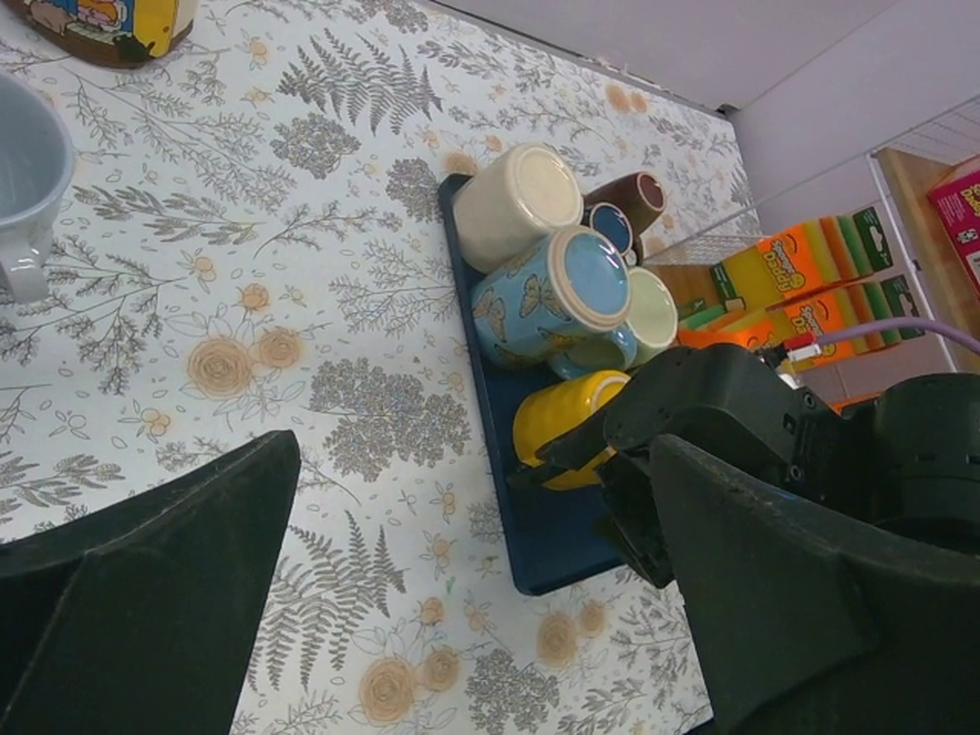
Q: How far off is the speckled mug at <559, 294> from whoever took this picture? Give it in cm.
A: About 41.9 cm.
Q: What would the speckled mug at <559, 294> measure tip to tip? Give it in cm.
A: About 12.5 cm.
Q: What's the depth to the yellow mug at <556, 409>? Give it in cm.
A: About 46.6 cm.
Q: Give the depth of the round white ceramic mug at <525, 195> relative to the camera. Give it in cm.
A: About 46.0 cm.
Q: Tell me the distance from the viewpoint to the dark blue tray at <556, 550>. Give it in cm.
A: About 49.5 cm.
